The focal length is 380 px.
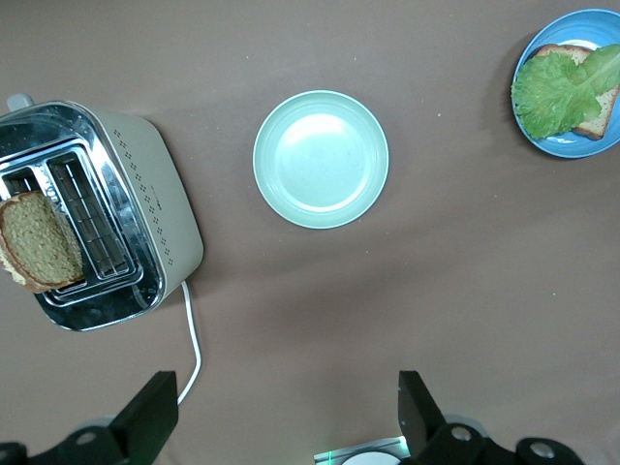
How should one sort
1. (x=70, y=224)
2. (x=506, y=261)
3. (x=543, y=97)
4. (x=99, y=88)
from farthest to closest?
(x=506, y=261) → (x=99, y=88) → (x=543, y=97) → (x=70, y=224)

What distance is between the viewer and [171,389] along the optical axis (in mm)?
146

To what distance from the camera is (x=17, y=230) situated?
37.9 cm

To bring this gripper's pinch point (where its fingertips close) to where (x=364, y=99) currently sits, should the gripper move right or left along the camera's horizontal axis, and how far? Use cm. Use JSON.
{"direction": "right", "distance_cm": 8.7}

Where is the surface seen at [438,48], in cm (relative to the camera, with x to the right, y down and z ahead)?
(18.2, -27.3, 54.3)

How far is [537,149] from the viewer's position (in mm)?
573

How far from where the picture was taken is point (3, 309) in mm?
624

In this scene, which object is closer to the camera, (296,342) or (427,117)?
(427,117)

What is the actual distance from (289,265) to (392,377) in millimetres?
269

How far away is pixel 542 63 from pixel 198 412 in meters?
0.775

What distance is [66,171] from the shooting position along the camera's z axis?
0.408 metres

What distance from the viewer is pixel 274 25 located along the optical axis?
0.535 m

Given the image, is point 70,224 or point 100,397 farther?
point 100,397

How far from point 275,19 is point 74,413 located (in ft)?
2.432

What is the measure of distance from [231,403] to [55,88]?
578mm

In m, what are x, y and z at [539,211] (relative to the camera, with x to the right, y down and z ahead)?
(0.359, -0.040, 0.592)

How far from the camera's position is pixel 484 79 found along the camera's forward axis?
0.552 meters

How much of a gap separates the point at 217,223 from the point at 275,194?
107 millimetres

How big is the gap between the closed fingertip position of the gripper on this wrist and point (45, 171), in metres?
0.383

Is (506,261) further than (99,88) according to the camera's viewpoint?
Yes

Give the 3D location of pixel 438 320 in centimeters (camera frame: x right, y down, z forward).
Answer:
(21.1, 14.1, 63.0)

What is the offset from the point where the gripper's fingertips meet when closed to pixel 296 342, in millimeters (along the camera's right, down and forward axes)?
(-17, 118, 474)

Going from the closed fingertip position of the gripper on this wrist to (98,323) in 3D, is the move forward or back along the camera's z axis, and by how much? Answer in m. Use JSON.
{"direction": "forward", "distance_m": 0.269}

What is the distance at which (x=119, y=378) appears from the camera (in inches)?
25.62

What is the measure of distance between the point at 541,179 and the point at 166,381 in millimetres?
621

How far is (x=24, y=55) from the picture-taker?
542 millimetres

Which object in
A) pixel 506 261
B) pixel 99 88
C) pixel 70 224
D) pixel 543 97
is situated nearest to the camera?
pixel 70 224
